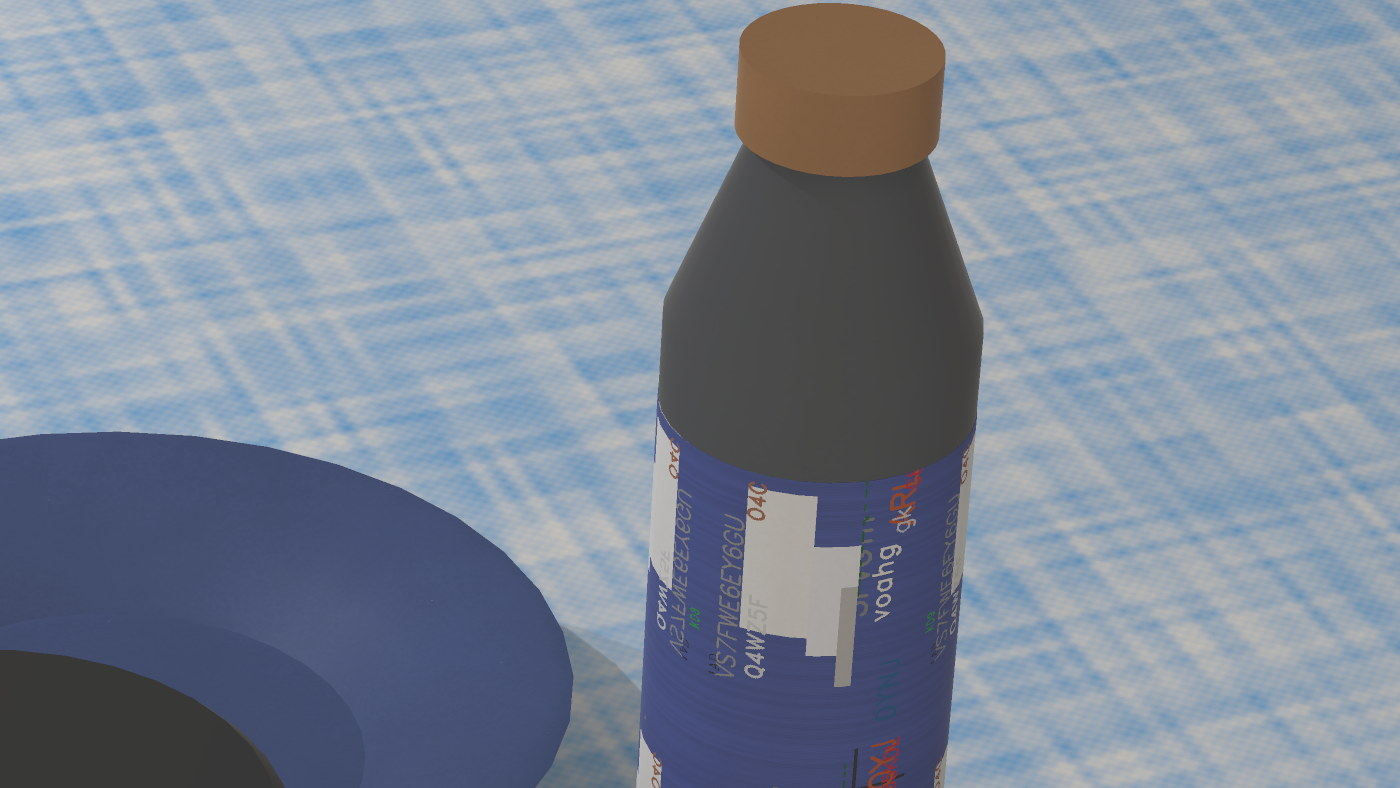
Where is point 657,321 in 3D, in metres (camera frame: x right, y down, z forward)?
(-0.008, -0.014, 1.004)

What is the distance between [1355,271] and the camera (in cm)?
103.5

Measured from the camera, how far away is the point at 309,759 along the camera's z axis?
86.6cm

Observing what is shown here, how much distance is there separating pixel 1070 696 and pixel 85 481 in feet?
0.559

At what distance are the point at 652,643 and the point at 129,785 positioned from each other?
156mm

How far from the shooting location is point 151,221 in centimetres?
102.8

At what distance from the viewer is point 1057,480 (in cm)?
96.2

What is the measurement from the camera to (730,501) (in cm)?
79.4

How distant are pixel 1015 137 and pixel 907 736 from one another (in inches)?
10.99

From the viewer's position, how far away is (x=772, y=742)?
2.663 feet

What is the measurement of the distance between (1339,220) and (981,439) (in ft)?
0.383

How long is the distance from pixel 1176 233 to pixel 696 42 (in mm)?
119

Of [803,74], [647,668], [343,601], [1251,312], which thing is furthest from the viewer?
[1251,312]

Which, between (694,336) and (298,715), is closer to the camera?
(694,336)

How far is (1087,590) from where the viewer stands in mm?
930

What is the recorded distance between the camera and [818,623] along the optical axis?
801 millimetres

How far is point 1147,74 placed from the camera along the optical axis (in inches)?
43.43

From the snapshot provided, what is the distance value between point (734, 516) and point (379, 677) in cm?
10.8

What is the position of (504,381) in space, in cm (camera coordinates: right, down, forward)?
(-3.6, -0.2, 98.2)

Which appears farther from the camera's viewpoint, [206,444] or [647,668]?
[206,444]

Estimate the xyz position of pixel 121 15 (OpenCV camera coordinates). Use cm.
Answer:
(-11.8, -7.7, 110.3)

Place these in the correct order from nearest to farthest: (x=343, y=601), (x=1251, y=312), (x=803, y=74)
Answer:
(x=803, y=74), (x=343, y=601), (x=1251, y=312)

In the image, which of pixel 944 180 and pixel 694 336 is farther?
pixel 944 180
